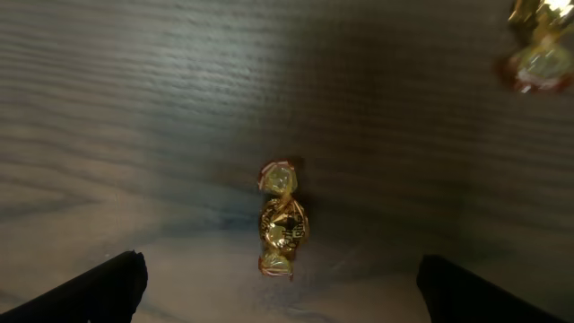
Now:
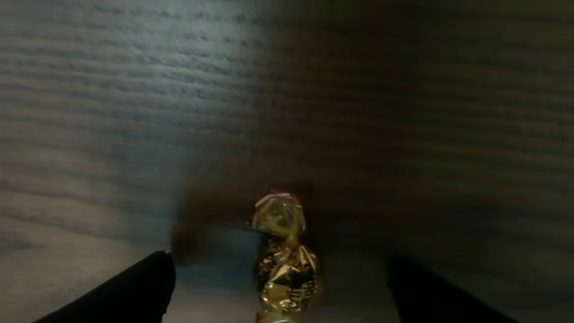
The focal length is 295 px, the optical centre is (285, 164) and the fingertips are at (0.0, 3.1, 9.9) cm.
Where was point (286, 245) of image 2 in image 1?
[283, 199]
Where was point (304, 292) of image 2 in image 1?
[295, 232]
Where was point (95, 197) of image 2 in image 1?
[141, 163]
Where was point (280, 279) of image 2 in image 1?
[278, 222]
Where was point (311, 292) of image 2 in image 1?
[300, 233]
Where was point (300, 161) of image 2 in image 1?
[295, 139]
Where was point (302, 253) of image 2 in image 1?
[294, 205]
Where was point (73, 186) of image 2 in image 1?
[125, 154]
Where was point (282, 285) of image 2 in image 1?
[280, 226]
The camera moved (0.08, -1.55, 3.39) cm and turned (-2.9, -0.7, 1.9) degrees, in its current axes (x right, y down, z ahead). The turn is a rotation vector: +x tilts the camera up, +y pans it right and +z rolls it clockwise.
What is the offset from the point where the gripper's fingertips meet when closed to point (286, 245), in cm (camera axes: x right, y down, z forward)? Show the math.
In image 1: (283, 199)
Lens distortion: small
With the camera's turn undone = (283, 199) rotated by (2.9, 0.7, -1.9) degrees = (288, 184)
Shift in y = 184 - 245 = -61 px
Pixels from centre = 184 - 164 = 20 px
Depth = (focal length * move down - pixels from centre * move ahead) / shift = (295 * (-1.55) - 20 * 3.39) / (-61) = (-457.25 - 67.8) / (-61) = -525.05 / (-61) = 8.6 cm
Right of the camera = (x - centre x) * depth / focal length = (286 - 285) * 8.6 / 295 = 0.0 cm
Down from the camera = (y - centre y) * depth / focal length = (245 - 164) * 8.6 / 295 = 2.4 cm
From the fingertips = (right, down, depth) - fingertips = (0.0, 2.4, 8.6) - (0.0, 3.1, 9.9) = (0.0, -0.7, -1.3) cm
Between the fingers? maybe
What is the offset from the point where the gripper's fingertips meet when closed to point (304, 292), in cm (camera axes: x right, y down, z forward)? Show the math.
In image 1: (295, 232)
Lens distortion: small
With the camera's turn undone = (295, 232) rotated by (2.9, 0.7, -1.9) degrees = (300, 216)
Shift in y = 216 - 292 = -76 px
Pixels from centre = 216 - 164 = 52 px
Depth = (focal length * move down - pixels from centre * move ahead) / shift = (295 * (-1.55) - 52 * 3.39) / (-76) = (-457.25 - 176.28) / (-76) = -633.53 / (-76) = 8.3 cm
Right of the camera = (x - centre x) * depth / focal length = (304 - 285) * 8.3 / 295 = 0.5 cm
Down from the camera = (y - centre y) * depth / focal length = (292 - 164) * 8.3 / 295 = 3.6 cm
From the fingertips = (right, down, depth) - fingertips = (0.5, 3.6, 8.3) - (0.0, 3.1, 9.9) = (0.5, 0.5, -1.6) cm
Between the fingers? yes
